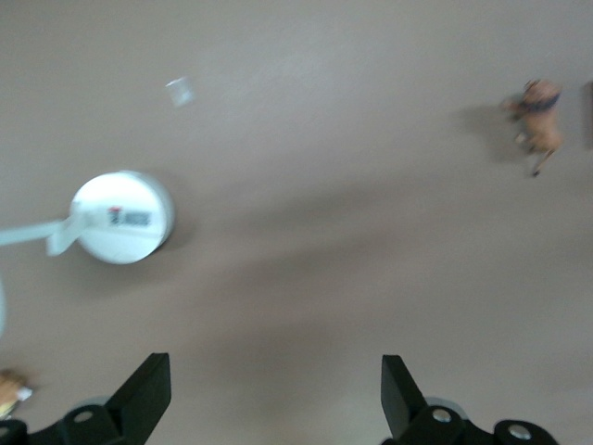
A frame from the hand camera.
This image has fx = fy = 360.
How far off is the lion at pixel <537, 109> from pixel <271, 259>? Reply in plain English.
The Euclidean distance from pixel <271, 259> to the lion at pixel <537, 109> measures 386mm.
Is the lion at pixel <537, 109> nearer than 210mm to the camera or not?
No.
Who's farther from the camera here, pixel <115, 57> or pixel <439, 307>? Reply in plain English.
As for pixel <115, 57> and pixel <439, 307>, the farther away is pixel <439, 307>.
